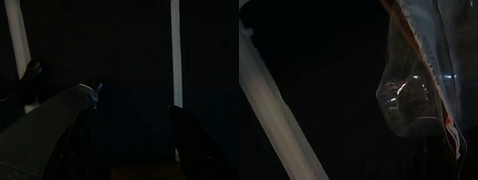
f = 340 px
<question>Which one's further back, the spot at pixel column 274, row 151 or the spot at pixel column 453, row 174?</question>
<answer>The spot at pixel column 274, row 151.</answer>
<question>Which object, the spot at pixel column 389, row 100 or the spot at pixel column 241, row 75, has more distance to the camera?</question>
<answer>The spot at pixel column 241, row 75.</answer>
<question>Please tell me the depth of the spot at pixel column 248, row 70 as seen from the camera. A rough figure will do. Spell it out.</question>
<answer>Sixty-nine centimetres.</answer>
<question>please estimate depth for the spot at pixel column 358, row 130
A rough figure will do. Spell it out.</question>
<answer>Sixty-five centimetres.</answer>
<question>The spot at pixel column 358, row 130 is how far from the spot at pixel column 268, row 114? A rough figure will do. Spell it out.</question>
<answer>Seventeen centimetres.</answer>
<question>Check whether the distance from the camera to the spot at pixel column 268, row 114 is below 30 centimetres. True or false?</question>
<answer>False.</answer>
